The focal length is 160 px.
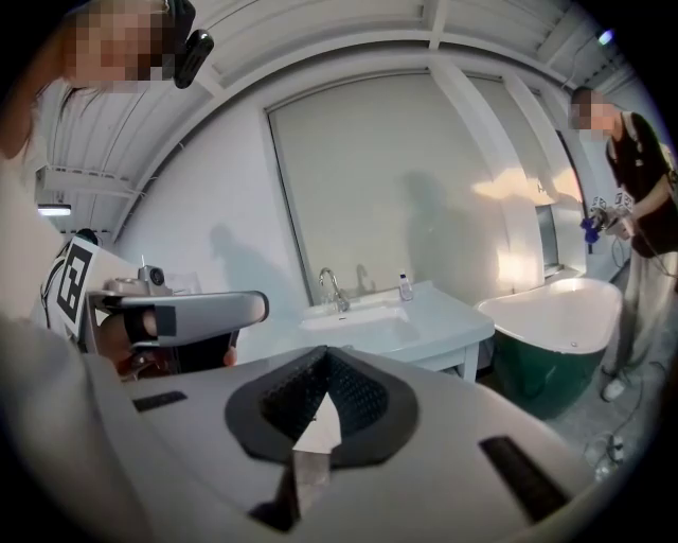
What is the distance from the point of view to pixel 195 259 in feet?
3.384

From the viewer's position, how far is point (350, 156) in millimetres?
917

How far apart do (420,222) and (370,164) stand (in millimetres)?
479

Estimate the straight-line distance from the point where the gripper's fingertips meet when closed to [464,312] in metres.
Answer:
0.539

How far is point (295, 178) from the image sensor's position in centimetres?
98.8

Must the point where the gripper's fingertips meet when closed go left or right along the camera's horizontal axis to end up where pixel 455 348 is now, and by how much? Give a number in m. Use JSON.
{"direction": "right", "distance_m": 0.318}

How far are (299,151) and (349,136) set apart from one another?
359mm

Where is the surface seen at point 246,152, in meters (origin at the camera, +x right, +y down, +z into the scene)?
(-0.610, -0.802, 0.869)

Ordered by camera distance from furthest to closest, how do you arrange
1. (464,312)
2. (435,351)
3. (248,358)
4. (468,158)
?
(468,158) > (248,358) > (464,312) > (435,351)

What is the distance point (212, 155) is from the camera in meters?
0.916

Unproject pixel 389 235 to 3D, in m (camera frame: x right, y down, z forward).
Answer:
(0.325, -0.203, 0.931)

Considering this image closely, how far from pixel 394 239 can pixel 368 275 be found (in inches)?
10.74

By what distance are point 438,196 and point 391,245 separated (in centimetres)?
44.4

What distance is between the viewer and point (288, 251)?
93.1 cm

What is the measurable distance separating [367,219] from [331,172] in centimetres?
39.0

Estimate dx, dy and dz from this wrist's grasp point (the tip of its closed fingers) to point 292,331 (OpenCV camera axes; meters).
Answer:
(-0.191, 0.235, 0.599)

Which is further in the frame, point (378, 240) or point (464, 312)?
point (378, 240)

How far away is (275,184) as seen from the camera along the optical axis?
36.97 inches

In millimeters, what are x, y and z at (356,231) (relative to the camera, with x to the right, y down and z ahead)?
(128, -230, 959)

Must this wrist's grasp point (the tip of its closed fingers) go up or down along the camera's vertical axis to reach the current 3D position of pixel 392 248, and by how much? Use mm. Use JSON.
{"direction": "up", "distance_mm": 179}

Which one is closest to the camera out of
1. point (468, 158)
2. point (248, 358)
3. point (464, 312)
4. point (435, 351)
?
point (435, 351)

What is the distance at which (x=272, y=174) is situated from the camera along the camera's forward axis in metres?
0.923

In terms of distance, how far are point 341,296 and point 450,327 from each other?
511mm

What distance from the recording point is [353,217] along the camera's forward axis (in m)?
0.955

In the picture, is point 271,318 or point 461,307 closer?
point 461,307

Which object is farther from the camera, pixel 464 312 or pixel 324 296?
pixel 324 296

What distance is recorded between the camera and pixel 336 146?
92.3 centimetres
